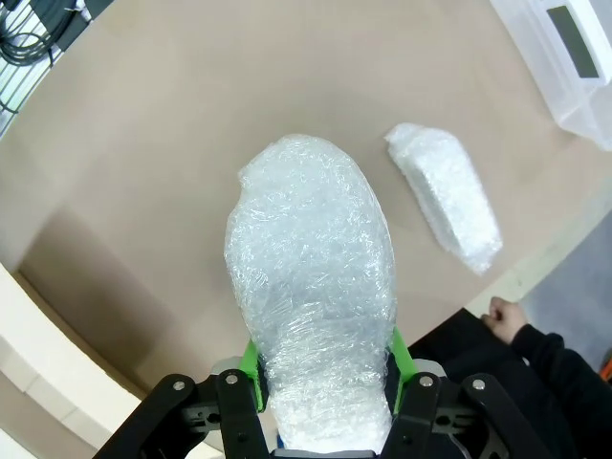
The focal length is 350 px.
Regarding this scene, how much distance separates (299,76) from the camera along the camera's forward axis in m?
0.341

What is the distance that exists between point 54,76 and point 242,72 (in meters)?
0.237

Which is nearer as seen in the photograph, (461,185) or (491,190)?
(461,185)

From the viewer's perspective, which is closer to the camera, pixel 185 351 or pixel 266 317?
pixel 266 317

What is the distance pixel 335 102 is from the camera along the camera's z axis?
354 mm

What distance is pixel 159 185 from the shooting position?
363 millimetres

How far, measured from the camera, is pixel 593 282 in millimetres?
1583

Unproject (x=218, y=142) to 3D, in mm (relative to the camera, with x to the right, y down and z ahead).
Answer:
(-95, -102, 356)

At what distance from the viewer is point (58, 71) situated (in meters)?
0.301

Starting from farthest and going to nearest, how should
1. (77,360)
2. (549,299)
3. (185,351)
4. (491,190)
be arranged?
1. (549,299)
2. (185,351)
3. (491,190)
4. (77,360)

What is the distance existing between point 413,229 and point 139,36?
39.6cm

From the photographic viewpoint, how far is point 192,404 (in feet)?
0.301

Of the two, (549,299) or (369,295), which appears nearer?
(369,295)

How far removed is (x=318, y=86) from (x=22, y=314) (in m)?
0.400

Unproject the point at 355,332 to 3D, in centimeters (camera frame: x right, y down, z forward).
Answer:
(1.6, 3.2, 11.2)

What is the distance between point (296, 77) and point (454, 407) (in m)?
0.340

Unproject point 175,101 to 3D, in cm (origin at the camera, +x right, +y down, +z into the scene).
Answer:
(-14.1, -14.6, 33.5)

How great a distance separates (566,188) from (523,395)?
0.322 meters

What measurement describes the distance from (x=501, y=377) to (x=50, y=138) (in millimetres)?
719

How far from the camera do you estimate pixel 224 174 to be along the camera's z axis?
0.368 meters

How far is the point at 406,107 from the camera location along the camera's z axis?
362 mm

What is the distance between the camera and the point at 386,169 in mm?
385

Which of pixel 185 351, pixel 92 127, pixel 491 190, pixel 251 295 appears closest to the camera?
pixel 251 295
